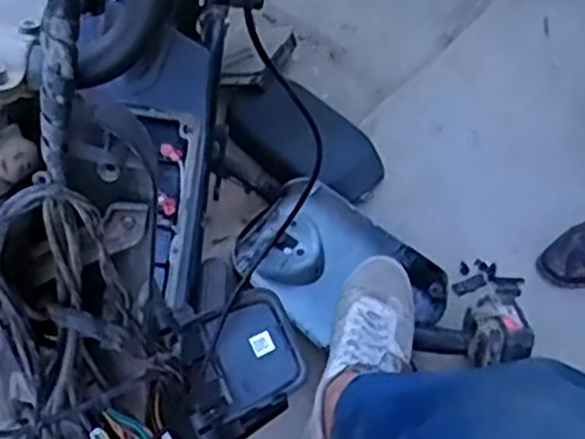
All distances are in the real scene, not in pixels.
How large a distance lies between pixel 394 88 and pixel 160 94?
0.542 m

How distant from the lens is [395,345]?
920mm

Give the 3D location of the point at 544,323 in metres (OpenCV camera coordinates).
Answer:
(0.364, 0.150, 1.102)

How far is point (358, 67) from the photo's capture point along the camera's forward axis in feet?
4.559

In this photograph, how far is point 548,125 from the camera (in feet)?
4.330

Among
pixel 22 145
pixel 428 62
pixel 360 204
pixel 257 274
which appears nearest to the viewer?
pixel 22 145

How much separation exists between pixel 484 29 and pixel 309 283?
0.619m

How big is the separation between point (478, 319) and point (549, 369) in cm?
58.5

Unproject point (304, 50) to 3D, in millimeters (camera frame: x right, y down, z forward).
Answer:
(23, -310, 1395)

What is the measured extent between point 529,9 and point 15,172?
1.230 metres

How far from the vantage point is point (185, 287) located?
0.849m

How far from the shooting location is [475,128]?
1.348 metres

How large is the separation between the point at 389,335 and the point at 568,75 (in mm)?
688

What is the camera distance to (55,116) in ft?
1.168

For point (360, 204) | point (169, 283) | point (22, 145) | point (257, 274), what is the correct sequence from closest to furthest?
point (22, 145)
point (169, 283)
point (257, 274)
point (360, 204)

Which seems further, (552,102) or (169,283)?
(552,102)

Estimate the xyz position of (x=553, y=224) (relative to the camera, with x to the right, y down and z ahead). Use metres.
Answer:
(0.429, 0.008, 1.257)

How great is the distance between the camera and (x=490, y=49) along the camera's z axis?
1.387 m

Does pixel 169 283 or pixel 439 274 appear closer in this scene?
pixel 169 283

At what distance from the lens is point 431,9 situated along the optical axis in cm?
142.0

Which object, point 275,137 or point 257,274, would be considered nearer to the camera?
point 257,274

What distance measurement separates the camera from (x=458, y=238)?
1.287 meters
